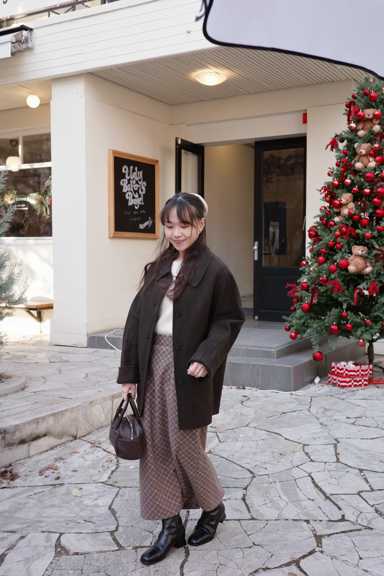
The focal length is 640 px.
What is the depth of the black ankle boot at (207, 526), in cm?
291.0
